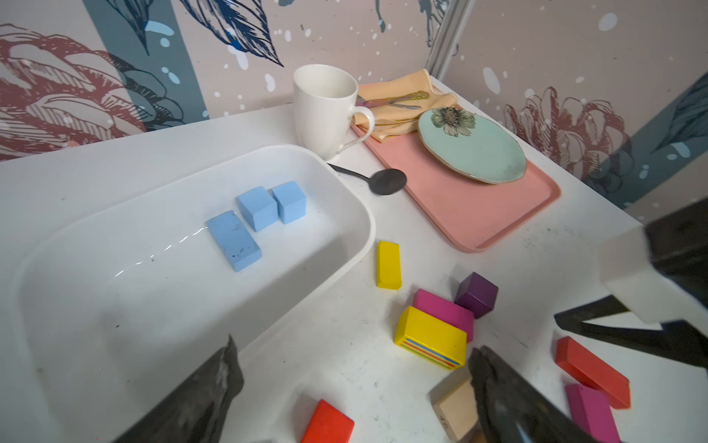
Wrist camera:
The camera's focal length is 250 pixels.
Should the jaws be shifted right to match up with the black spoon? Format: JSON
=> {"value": true}
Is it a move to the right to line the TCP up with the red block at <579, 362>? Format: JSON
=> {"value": true}
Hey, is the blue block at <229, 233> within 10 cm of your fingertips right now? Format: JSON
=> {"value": false}
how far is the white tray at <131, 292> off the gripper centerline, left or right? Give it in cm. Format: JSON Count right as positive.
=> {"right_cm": -19.9}
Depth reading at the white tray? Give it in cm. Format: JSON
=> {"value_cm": 22.3}
